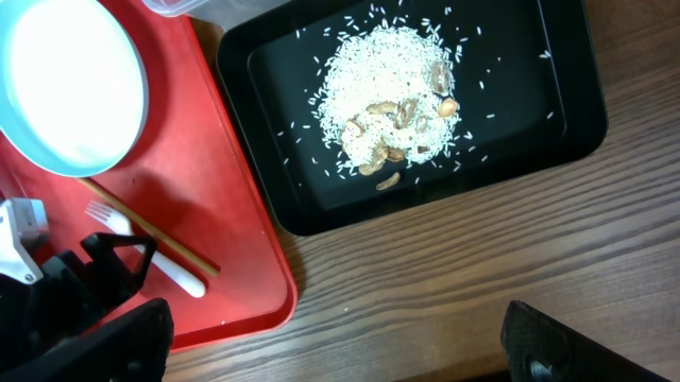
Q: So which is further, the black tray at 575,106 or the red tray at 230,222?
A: The red tray is further.
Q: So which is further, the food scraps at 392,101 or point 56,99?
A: Point 56,99 is further.
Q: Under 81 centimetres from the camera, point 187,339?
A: Yep.
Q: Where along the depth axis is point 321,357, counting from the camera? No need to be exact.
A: Maybe 38 centimetres.
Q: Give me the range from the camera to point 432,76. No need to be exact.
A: Depth: 29 centimetres.
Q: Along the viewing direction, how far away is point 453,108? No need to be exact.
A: It's roughly 30 centimetres from the lens.
